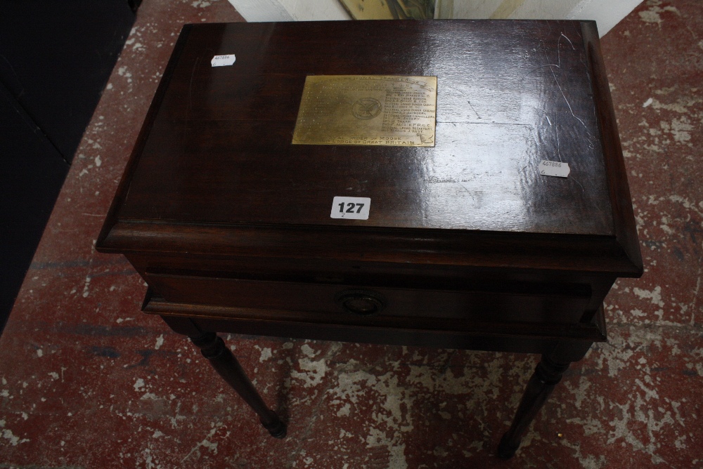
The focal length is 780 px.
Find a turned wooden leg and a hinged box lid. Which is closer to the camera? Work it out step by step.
Turned wooden leg: pixel (237, 380), depth ~ 95.0 cm
Hinged box lid: pixel (410, 189), depth ~ 73.8 cm
Comparison: 73.8 < 95.0
Answer: hinged box lid
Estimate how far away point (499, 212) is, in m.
0.713
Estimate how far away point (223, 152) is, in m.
0.796
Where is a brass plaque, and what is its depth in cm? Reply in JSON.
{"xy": [367, 110], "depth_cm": 80.2}
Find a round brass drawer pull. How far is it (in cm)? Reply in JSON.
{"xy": [360, 302], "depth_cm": 77.9}
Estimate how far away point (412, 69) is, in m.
0.835
